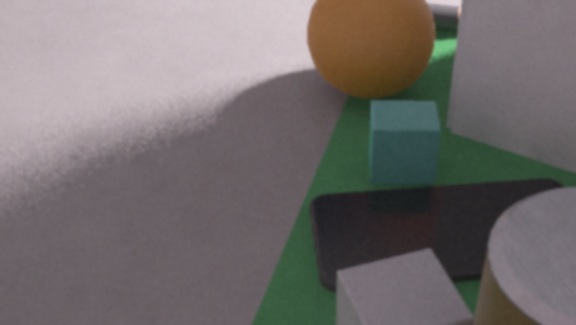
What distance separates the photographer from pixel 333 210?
41.8 centimetres

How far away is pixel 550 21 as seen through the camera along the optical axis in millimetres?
411

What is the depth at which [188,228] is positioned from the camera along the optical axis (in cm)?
42.4

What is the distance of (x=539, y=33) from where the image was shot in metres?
0.418

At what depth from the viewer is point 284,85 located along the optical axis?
0.533 meters

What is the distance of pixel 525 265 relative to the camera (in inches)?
9.44

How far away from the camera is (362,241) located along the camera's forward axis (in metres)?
0.398

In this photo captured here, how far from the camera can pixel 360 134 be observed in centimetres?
48.6
